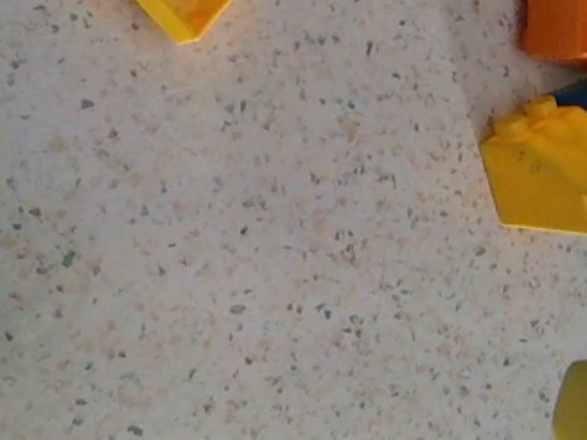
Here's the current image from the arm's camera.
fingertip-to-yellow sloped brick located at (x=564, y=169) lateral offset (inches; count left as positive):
-4.1
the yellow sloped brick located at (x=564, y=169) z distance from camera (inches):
8.0
